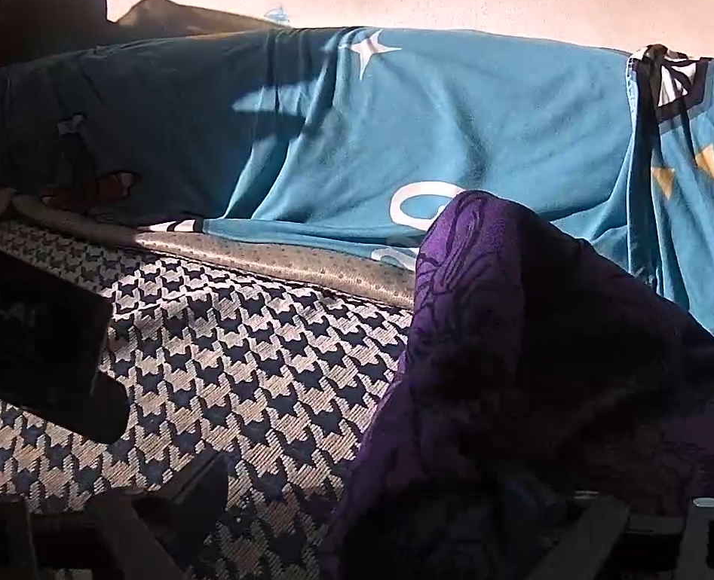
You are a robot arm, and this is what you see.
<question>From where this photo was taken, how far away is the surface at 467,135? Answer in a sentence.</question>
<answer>It's about 0.349 m away.</answer>
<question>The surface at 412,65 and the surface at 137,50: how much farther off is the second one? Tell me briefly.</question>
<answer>By about 0.123 m.</answer>
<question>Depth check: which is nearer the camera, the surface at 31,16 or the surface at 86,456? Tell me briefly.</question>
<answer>The surface at 86,456, it seems.</answer>
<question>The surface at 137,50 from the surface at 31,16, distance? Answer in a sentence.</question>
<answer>I get 0.334 m.</answer>
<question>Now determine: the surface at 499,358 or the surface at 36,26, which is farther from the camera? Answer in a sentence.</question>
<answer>The surface at 36,26 is more distant.</answer>
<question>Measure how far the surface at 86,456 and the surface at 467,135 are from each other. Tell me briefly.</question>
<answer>Looks like 0.289 m.</answer>
